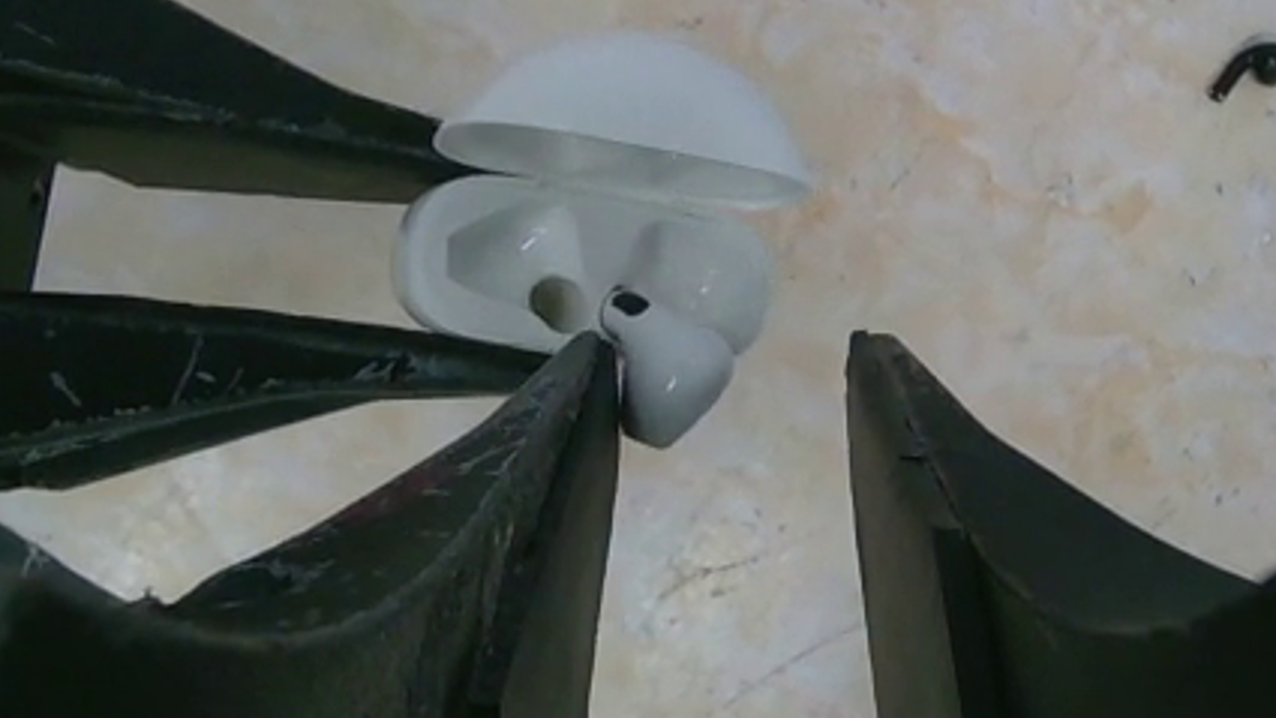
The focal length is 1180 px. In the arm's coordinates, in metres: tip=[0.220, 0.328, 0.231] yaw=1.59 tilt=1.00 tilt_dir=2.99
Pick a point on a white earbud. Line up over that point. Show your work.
White earbud: pixel (671, 362)
Going straight down, the gripper lands at: (735, 352)
Gap right in the picture ≈ -0.008 m
Gap up in the picture ≈ -0.001 m
Picture right, in the arm's axes = (cos(yaw), sin(yaw)) = (cos(1.59), sin(1.59)) = (-0.019, 1.000)
Picture up, in the arm's axes = (-sin(yaw), cos(yaw)) = (-1.000, -0.019)
Move = gap right × picture right + gap up × picture up = -0.008 × (-0.019, 1.000) + (-0.001) × (-1.000, -0.019) = (0.001, -0.008) m
Target = tip + move = (0.220, 0.328) + (0.001, -0.008) = (0.221, 0.320) m
Distance to move = √(0.001² + (-0.008)²) = 0.008 m
Already lined up (within 0.02 m)? 0.008 < 0.02, so yes
